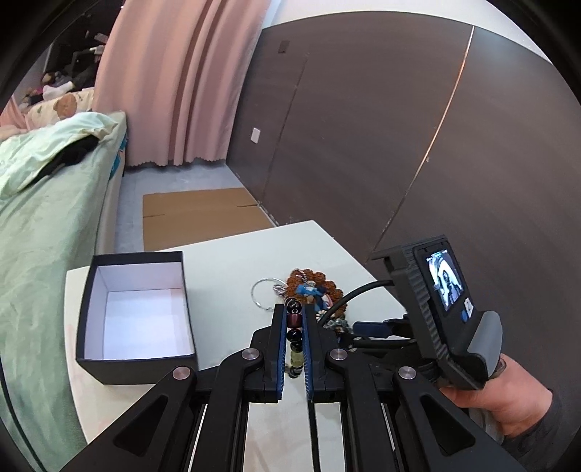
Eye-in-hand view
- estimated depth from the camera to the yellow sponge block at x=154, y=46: not in frame
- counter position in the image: x=224, y=265
